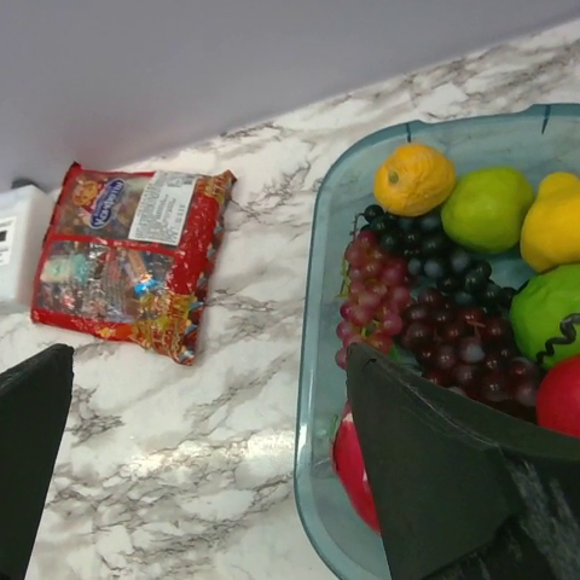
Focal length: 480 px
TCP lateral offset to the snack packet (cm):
9.5 to the left
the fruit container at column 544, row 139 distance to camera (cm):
37.2
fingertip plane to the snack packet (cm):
30.3
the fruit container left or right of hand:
right
